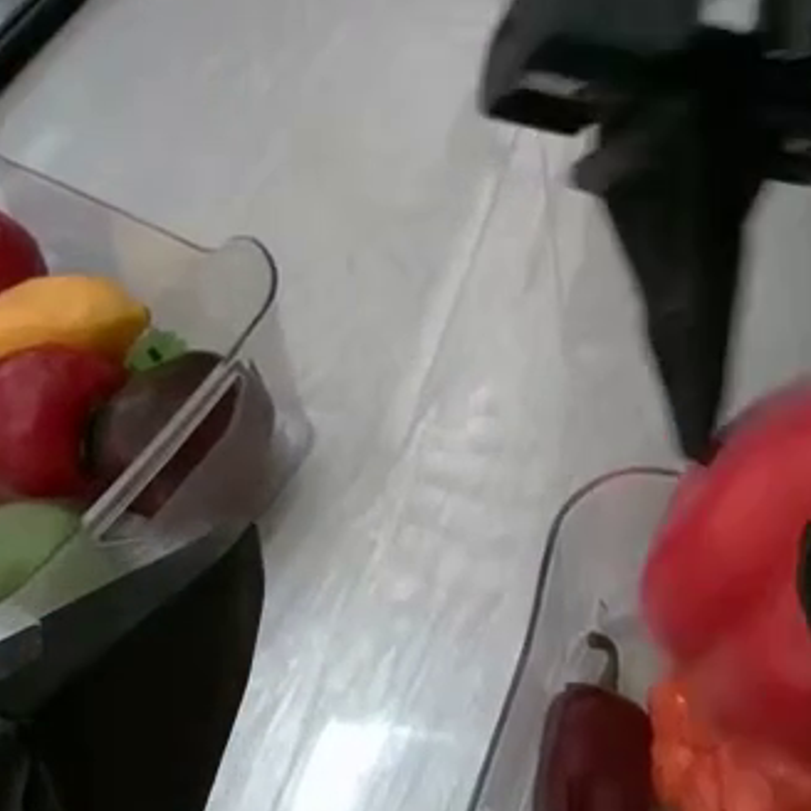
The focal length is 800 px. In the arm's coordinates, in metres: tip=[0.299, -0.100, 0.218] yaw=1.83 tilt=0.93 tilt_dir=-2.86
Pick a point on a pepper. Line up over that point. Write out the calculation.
Pepper: pixel (594, 782)
Spot straight below the gripper: (508, 804)
Gap right in the image: about 0.028 m
Gap up in the image: about 0.002 m
Image right, in the arm's axes = (cos(yaw), sin(yaw)) = (cos(1.83), sin(1.83)) = (-0.256, 0.967)
Image up, in the arm's axes = (-sin(yaw), cos(yaw)) = (-0.967, -0.256)
Move = gap right * image right + gap up * image up = 0.028 * (-0.256, 0.967) + 0.002 * (-0.967, -0.256) = (-0.009, 0.027) m
New position = tip + move = (0.299, -0.100) + (-0.009, 0.027) = (0.290, -0.073) m
Distance to move = sqrt((-0.009)^2 + 0.027^2) = 0.028 m
Already lined up (within 0.02 m)? 0.028 >= 0.02, so no
